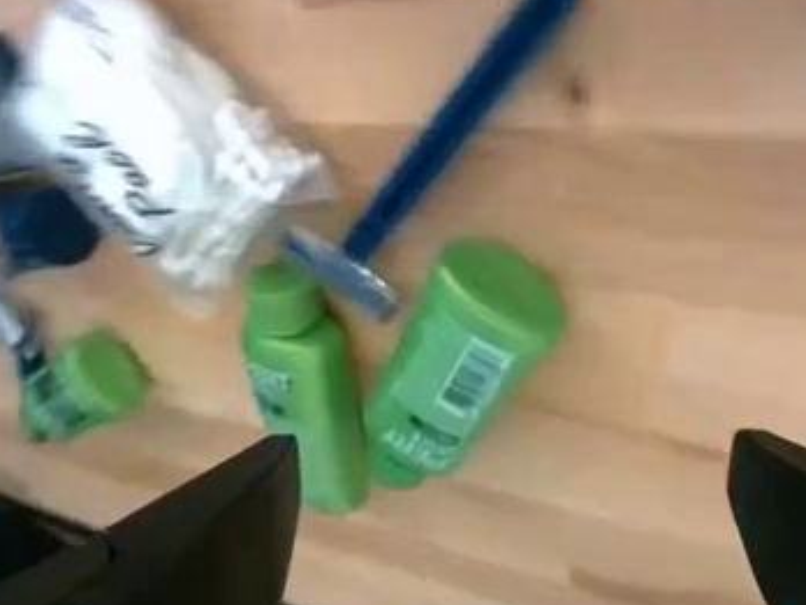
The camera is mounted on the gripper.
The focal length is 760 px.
1. Compute the distance along the gripper's forward axis from the finger tips to the green bottle at (x=487, y=325).
3 inches
